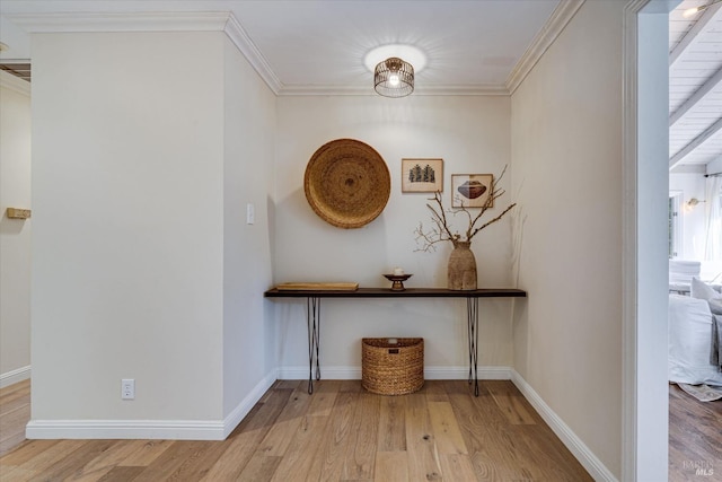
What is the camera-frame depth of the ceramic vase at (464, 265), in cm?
266.8
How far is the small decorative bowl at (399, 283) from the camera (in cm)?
268.8
